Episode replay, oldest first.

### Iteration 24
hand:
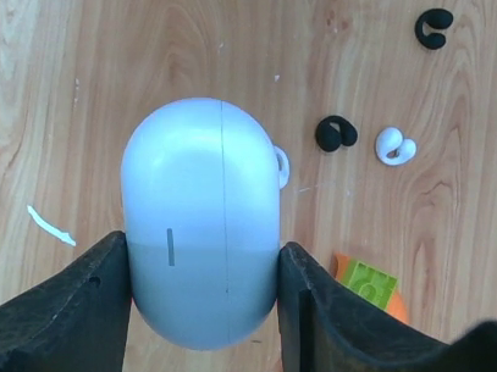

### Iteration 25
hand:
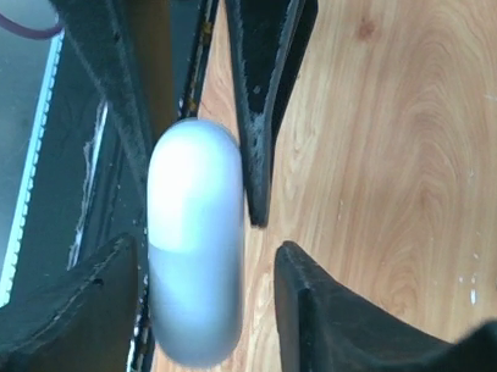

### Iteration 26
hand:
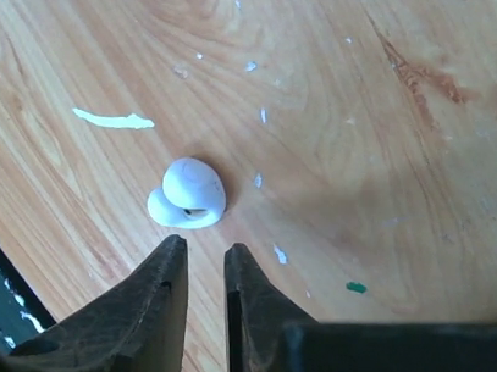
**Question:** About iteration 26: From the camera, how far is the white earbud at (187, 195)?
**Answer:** Depth: 159 millimetres.

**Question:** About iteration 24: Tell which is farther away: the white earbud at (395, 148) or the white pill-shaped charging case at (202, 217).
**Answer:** The white earbud is more distant.

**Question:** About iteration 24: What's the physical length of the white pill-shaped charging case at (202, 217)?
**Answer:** 63 millimetres end to end.

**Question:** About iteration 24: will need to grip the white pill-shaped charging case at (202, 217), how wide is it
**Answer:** I'd estimate 37 millimetres.

